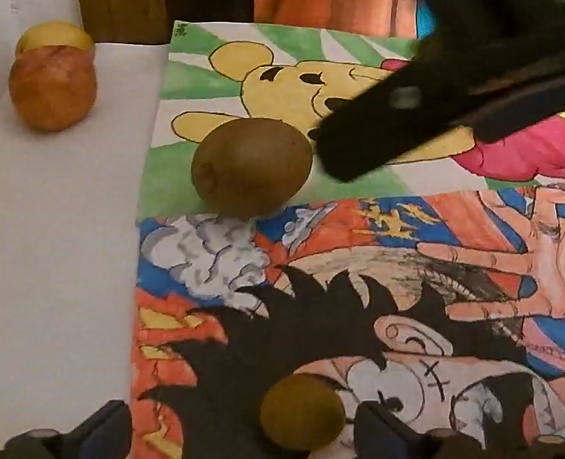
distance from the small olive-green fruit at (302, 411) to the yellow fruit at (54, 37):
0.321 metres
camera range to the yellow fruit at (54, 37):
0.326 metres
straight-line distance the point at (43, 202) to the point at (536, 237):
0.280 metres
